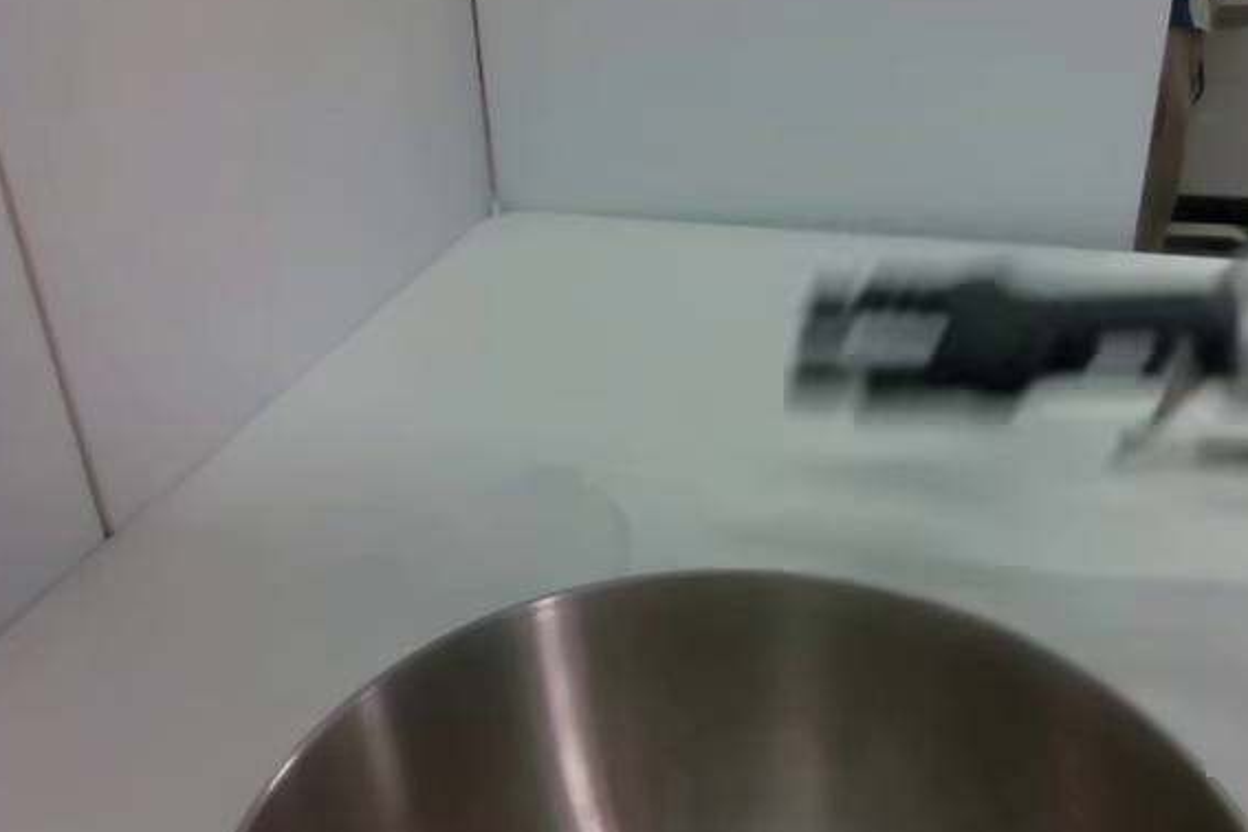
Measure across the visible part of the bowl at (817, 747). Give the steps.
Physical span ~ 20.9 cm
Edge pixels: (276, 779), (1209, 779)
Span in the image = 1209 - 276 = 933 px
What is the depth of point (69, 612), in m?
0.525
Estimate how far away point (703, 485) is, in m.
0.581
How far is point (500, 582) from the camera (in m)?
0.527
